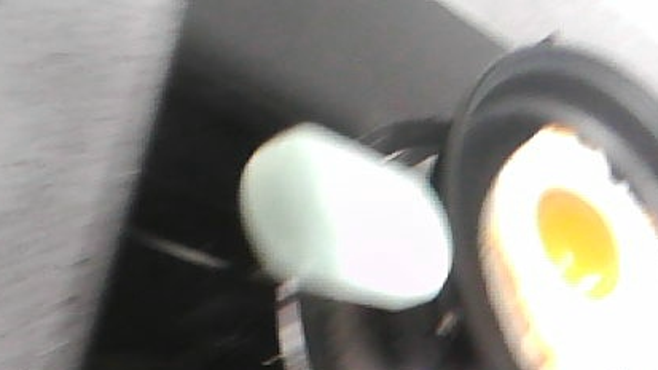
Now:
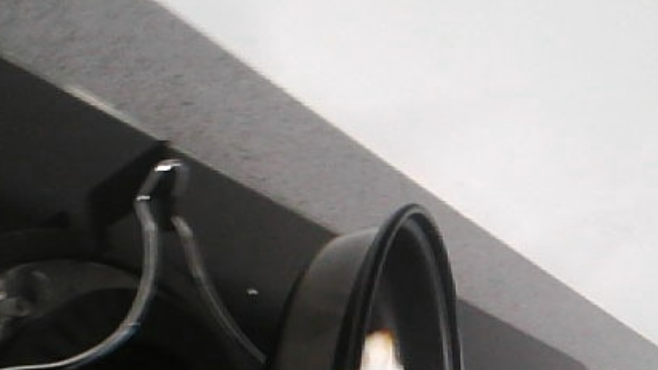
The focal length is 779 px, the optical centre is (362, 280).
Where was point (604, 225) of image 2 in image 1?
out of view
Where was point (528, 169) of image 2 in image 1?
out of view
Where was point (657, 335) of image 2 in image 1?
out of view
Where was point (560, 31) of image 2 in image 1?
out of view
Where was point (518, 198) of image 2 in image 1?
out of view
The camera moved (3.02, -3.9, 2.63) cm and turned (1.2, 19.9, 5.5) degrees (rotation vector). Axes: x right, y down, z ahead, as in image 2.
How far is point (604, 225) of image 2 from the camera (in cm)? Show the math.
Same point in image 1: out of view, so can't triangulate
Estimated depth ~ 76.1 cm
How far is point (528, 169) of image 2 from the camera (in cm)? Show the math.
Same point in image 1: out of view, so can't triangulate
Estimated depth ~ 65.6 cm
